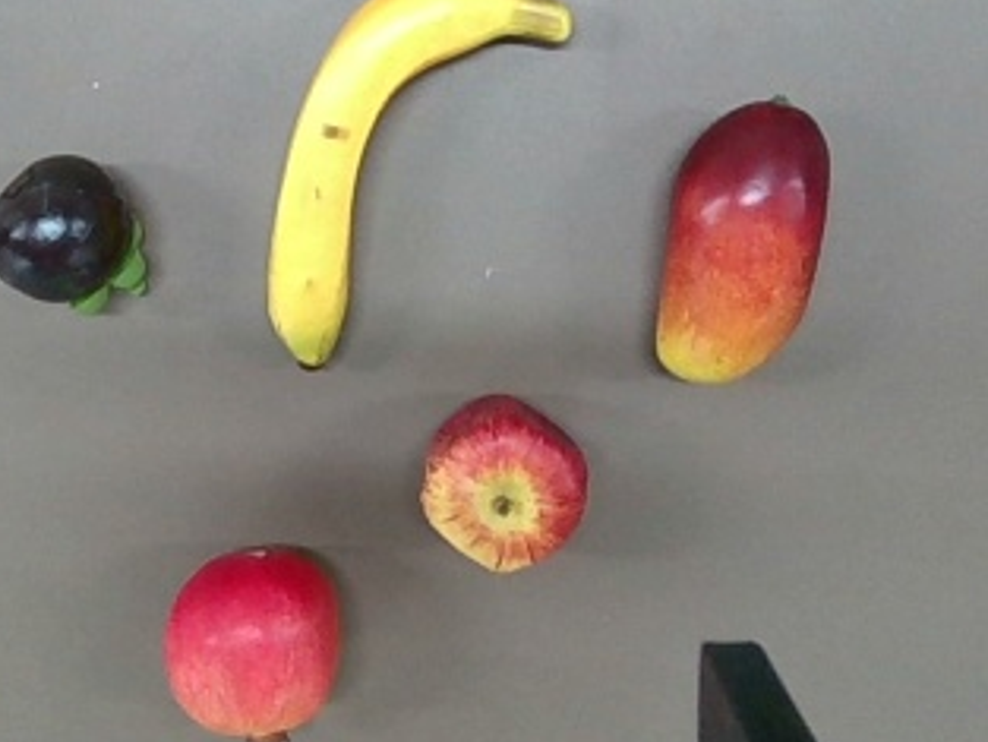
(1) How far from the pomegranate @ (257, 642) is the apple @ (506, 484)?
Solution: 12.3 centimetres
